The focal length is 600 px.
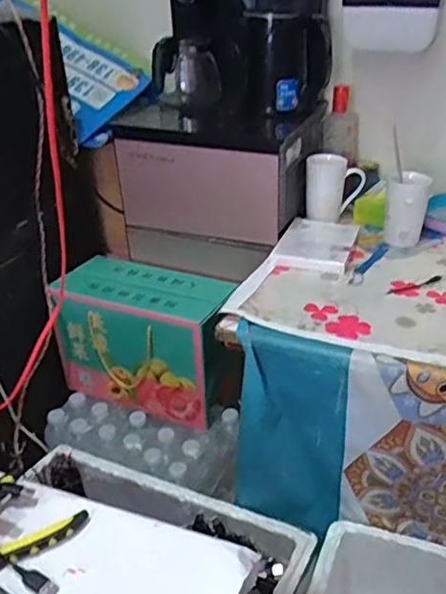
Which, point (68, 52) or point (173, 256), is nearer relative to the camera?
point (173, 256)

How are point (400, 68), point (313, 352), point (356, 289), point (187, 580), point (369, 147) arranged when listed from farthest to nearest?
point (369, 147), point (400, 68), point (356, 289), point (313, 352), point (187, 580)

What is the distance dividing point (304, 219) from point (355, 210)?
0.319 ft

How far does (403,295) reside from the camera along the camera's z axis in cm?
90.7

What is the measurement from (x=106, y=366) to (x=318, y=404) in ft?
1.500

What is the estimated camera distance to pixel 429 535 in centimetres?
85.9

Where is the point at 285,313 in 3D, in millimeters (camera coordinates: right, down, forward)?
(93, 25, 875)

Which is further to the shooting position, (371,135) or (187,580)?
(371,135)

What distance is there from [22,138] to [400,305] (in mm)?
652

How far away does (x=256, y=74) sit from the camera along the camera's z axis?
3.606 ft

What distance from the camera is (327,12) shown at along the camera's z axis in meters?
1.072

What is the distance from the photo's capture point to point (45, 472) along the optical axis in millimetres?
1034

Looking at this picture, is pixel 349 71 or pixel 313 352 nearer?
pixel 313 352

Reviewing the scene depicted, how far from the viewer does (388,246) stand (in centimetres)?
105.9

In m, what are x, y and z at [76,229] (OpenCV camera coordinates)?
(-0.289, -0.131, 1.236)

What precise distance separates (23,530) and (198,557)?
17.8cm

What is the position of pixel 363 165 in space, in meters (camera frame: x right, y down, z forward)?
(0.285, -0.265, 1.213)

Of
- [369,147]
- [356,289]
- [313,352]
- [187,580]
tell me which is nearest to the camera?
[187,580]

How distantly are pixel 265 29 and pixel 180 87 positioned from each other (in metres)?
0.196

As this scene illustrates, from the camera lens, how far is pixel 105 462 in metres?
1.047

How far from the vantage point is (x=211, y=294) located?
3.531 ft

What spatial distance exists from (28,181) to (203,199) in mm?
289

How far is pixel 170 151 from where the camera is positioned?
1.059m
